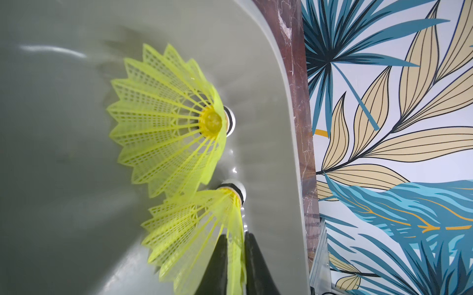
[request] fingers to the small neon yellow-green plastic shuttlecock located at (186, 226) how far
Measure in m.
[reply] 0.043
